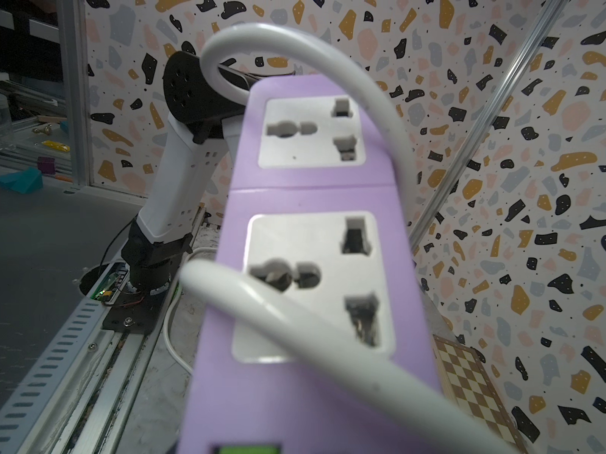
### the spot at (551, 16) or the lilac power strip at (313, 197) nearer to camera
The lilac power strip at (313, 197).

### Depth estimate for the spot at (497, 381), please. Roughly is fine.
59 centimeters.

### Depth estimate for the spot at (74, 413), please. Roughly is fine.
33 centimeters.

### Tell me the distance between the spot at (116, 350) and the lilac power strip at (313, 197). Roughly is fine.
48 centimeters.

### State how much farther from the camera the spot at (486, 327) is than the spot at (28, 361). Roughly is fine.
28 centimeters.

